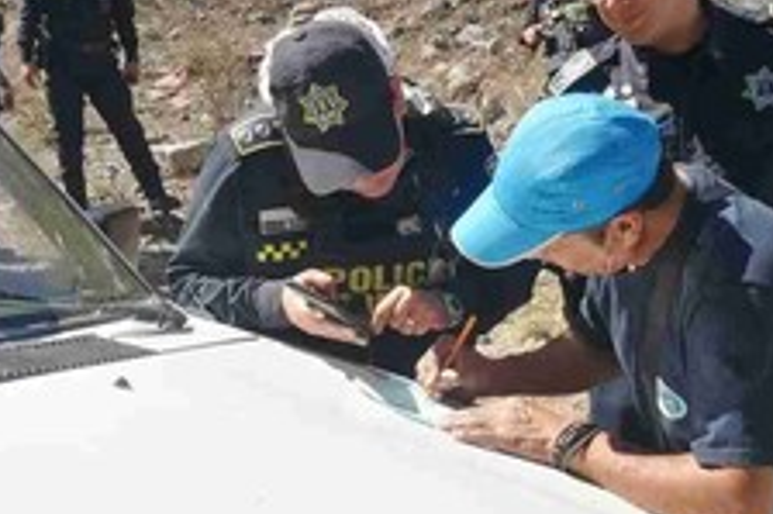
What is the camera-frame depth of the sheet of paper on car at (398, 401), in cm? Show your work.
Edges: (349, 374), (447, 416)
True size parallel to the image plane: about 15.8 cm
Size in pixels = sqrt((447 - 349)^2 + (416 - 374)^2) = 107 px
Focal length: about 1430 px
Distance from the camera = focal length * true size / size in pixels = 1430 * 15.8 / 107 = 211.2 cm
